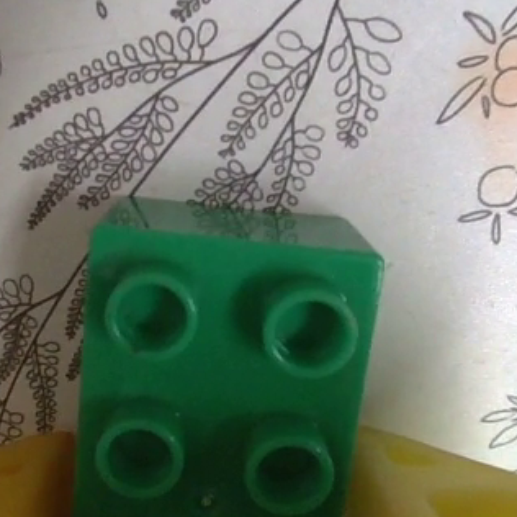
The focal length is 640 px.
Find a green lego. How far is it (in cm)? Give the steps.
Location: (221, 326)
Opposite edges: (78, 406), (357, 430)
Apparent size = sqrt((357 - 78)^2 + (430 - 406)^2) = 280 px
Actual size: about 3.2 cm
Depth = focal length * actual size / apparent size = 640 * 3.2 / 280 = 7.3 cm
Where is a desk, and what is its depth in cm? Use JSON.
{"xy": [516, 30], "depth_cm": 7.9}
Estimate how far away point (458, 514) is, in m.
0.071
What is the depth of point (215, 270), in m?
0.068
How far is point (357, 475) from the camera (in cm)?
7.7
